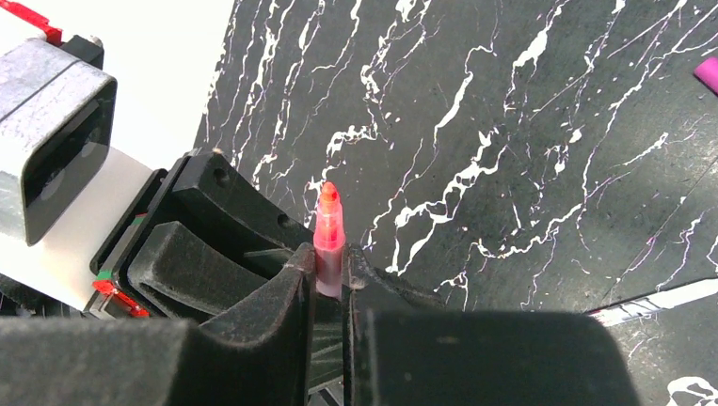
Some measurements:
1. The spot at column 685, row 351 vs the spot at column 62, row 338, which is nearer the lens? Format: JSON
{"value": "spot at column 62, row 338"}
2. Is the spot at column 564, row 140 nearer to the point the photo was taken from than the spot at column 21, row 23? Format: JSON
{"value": false}
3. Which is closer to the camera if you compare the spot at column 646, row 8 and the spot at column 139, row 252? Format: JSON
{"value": "spot at column 139, row 252"}
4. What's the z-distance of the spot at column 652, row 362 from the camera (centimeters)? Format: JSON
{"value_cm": 24.7}
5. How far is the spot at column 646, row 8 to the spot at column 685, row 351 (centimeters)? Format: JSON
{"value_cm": 20.3}
